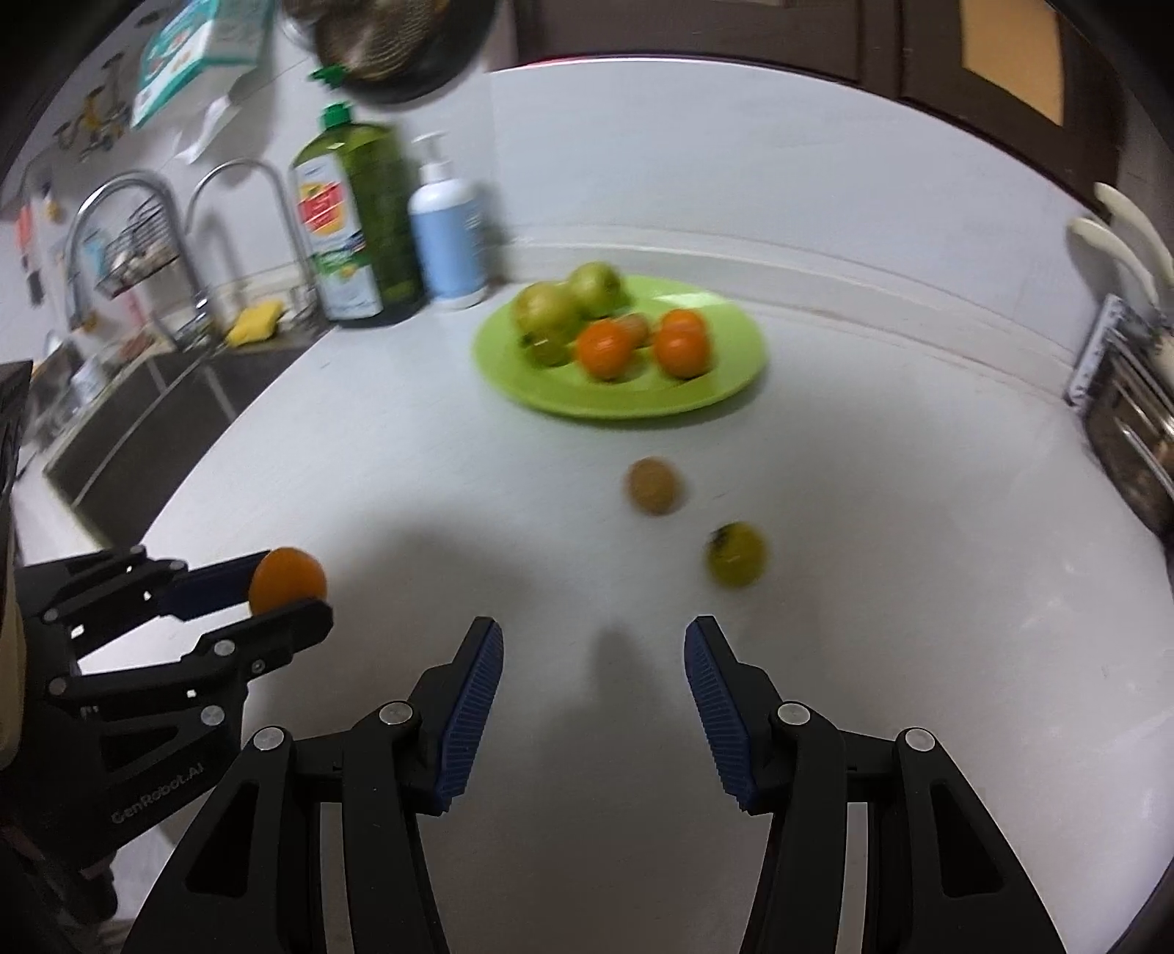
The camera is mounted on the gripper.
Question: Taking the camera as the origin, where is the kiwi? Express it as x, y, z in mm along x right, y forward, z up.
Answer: (29, 223, 10)

